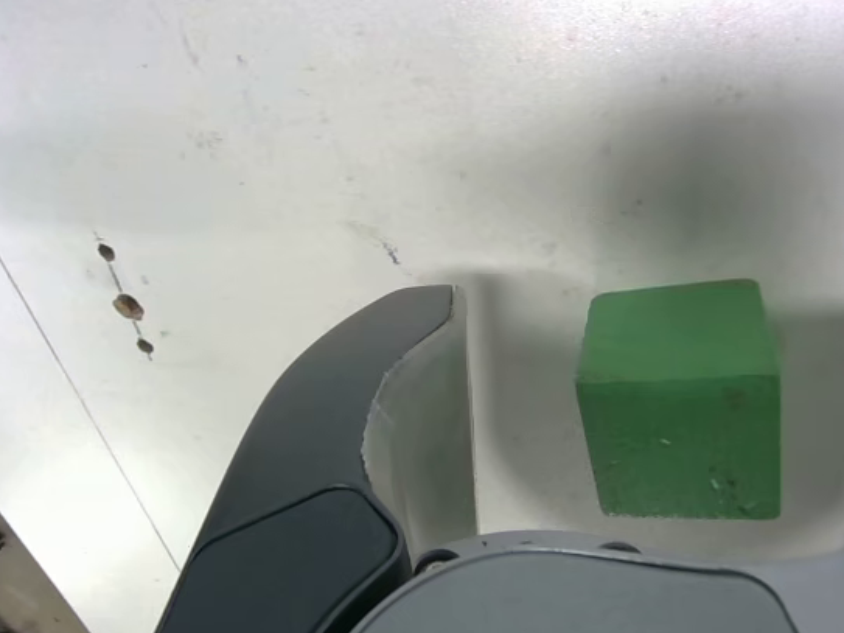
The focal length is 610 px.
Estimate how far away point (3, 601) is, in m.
2.345
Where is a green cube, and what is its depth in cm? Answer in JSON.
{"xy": [680, 394], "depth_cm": 12.0}
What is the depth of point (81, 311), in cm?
21.8
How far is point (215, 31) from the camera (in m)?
0.147
